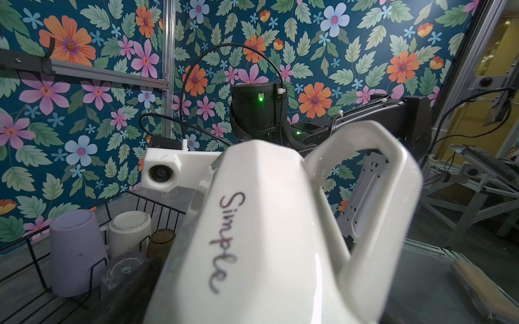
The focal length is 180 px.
1. Is the lavender tumbler positioned on the right of my jaws? Return a boolean.
False
2. Should the white cup go left or right, in this view, to end up in line with the gripper?
right
